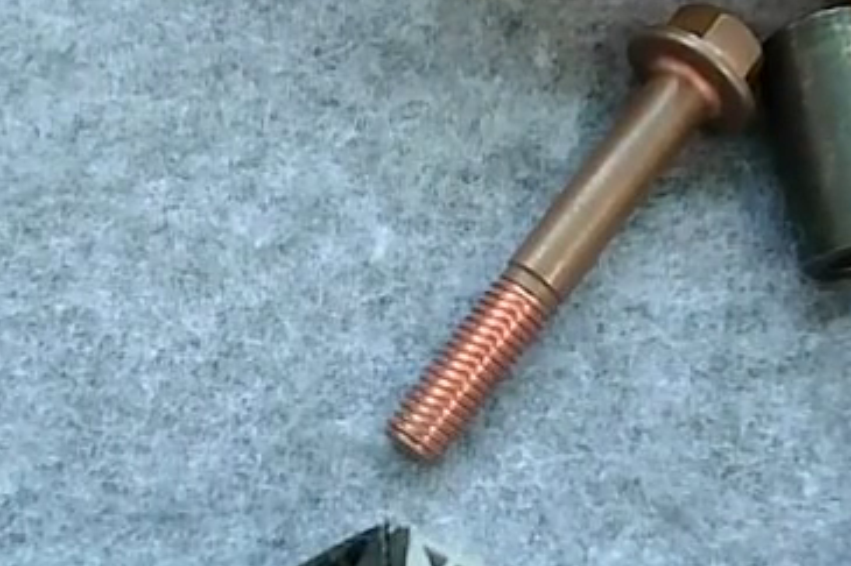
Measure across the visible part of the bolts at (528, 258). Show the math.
Actual size ≈ 6.7 cm
Endpoints: (411, 389), (741, 22)
Apparent size = √((741 − 411)² + (389 − 22)²) = 494 px
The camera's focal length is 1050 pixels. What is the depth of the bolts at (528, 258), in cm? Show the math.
Depth = focal length × actual size ÷ apparent size = 1050 × 6.7 ÷ 494 = 14.2 cm
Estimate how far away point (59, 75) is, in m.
0.156
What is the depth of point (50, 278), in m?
0.150
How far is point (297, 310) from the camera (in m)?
0.149
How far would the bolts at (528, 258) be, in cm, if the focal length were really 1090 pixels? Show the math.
Depth = focal length × actual size ÷ apparent size = 1090 × 6.7 ÷ 494 = 14.8 cm
